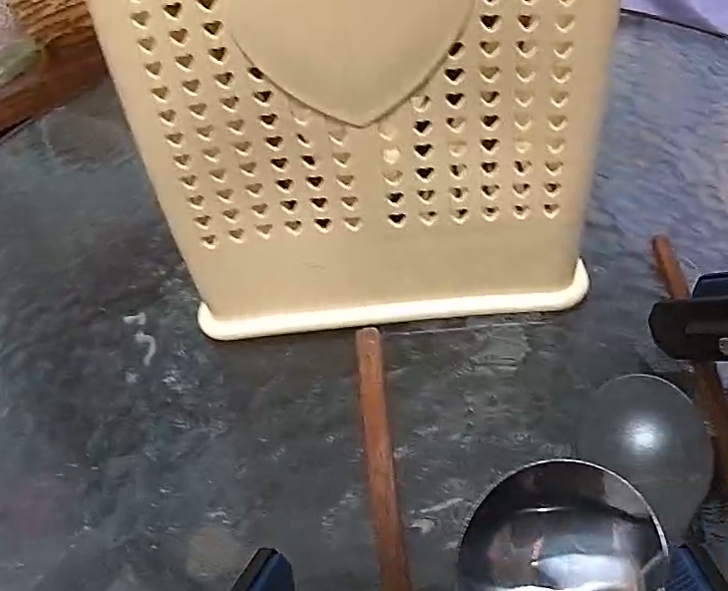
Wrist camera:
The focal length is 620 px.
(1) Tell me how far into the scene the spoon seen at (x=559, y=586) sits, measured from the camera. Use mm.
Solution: approximately 104 mm
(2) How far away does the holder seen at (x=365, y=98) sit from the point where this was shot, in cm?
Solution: approximately 15.0 cm
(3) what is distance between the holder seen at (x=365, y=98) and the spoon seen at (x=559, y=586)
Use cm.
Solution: approximately 12.2 cm
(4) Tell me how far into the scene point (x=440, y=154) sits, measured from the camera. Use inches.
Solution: approximately 6.4 in
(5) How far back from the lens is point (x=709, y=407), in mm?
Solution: approximately 157 mm
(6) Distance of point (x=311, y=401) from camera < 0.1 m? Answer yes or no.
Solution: no
